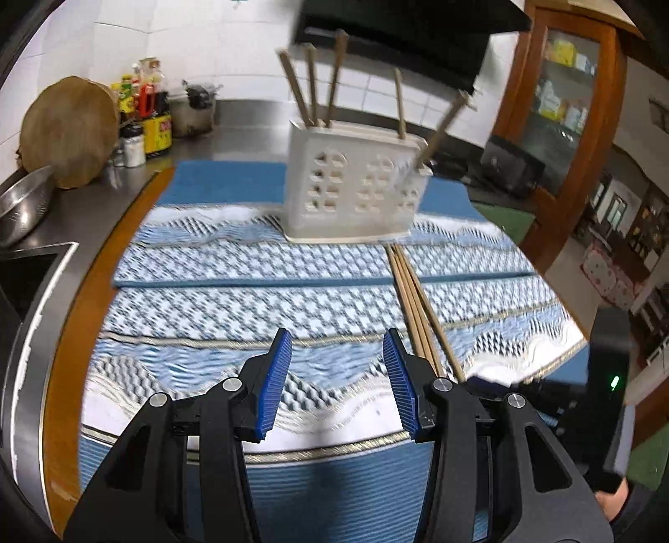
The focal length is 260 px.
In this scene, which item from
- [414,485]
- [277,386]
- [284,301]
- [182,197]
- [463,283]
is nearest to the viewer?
[277,386]

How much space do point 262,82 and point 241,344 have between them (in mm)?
1046

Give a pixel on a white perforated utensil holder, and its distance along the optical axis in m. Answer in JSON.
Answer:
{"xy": [356, 190], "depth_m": 0.295}

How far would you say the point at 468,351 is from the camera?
242 millimetres

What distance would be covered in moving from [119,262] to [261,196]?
245mm

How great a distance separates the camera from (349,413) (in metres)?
0.177

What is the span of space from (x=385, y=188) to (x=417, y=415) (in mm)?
282

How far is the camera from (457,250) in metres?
0.378

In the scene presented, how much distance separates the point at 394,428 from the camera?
0.566 feet

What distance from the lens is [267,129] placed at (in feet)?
2.921

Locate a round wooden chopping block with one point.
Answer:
[69,130]

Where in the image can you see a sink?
(25,276)

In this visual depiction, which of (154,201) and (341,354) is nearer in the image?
(341,354)

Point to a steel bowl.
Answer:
(21, 205)

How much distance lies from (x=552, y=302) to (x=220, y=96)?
4.074 ft

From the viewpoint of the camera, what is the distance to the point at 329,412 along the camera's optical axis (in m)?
0.176

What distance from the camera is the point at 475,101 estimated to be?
1.044 meters

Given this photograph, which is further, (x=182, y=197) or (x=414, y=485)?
(x=182, y=197)

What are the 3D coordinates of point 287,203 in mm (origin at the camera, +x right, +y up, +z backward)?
(-62, 83, -307)

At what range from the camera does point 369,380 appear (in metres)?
0.202

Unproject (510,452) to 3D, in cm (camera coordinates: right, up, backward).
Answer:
(4.7, -5.0, -4.5)
